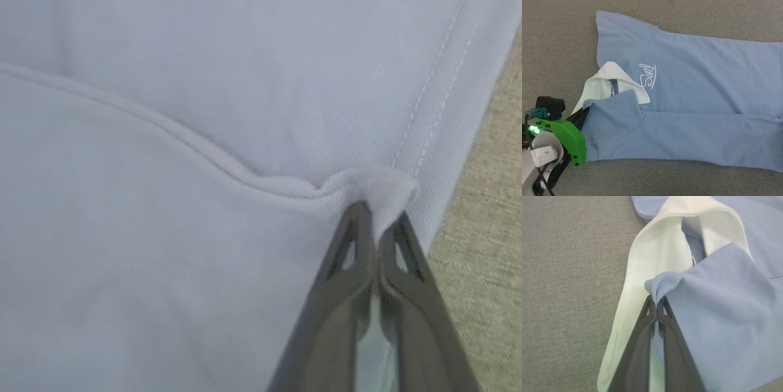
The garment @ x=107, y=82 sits 5.5 inches from the camera.
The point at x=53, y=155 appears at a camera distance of 5.5 inches.
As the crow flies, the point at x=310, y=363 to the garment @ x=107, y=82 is 4.3 inches.
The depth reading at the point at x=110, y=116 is 5.3 inches.
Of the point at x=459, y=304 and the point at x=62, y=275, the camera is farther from the point at x=62, y=275.
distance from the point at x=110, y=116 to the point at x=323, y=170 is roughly 2.5 inches
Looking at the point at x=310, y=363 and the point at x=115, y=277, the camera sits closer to the point at x=310, y=363.
